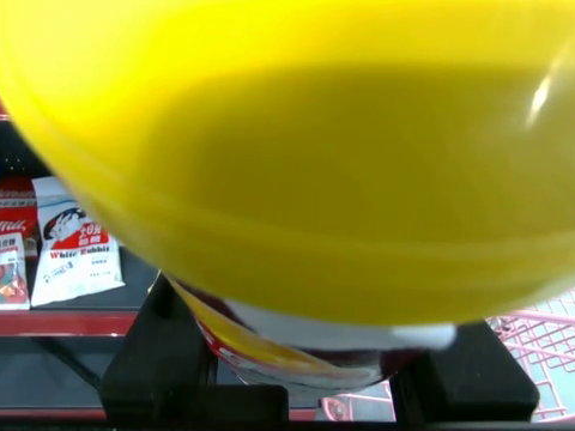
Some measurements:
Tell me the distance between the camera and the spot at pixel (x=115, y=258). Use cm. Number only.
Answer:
61
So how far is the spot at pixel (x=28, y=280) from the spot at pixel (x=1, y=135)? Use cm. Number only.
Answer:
28
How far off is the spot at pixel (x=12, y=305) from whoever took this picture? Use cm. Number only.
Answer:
57
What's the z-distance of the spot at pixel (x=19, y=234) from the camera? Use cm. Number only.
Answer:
59
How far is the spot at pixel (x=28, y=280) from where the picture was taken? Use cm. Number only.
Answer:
59
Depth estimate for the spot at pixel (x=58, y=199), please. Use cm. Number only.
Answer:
64
